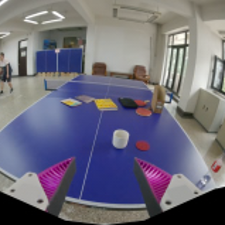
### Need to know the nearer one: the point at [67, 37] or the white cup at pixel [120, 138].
Going with the white cup at pixel [120, 138].

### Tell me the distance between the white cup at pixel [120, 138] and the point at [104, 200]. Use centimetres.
They're about 35.7 centimetres apart.

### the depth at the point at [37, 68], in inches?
Approximately 242.8 inches.

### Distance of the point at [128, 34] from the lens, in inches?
About 225.1 inches from the camera.

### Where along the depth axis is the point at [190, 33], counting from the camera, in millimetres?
Maybe 2486 millimetres.

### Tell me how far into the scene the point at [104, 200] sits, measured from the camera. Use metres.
It's about 0.402 metres away.

